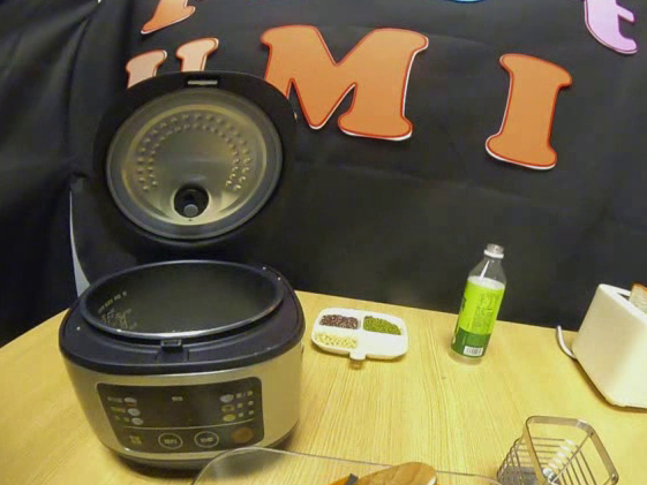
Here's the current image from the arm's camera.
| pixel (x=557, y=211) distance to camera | 68.4 cm |
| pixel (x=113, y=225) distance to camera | 41.5 cm |
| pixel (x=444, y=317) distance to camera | 71.4 cm |
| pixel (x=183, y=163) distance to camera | 40.1 cm |
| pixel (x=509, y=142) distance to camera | 68.8 cm |
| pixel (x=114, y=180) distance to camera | 38.4 cm |
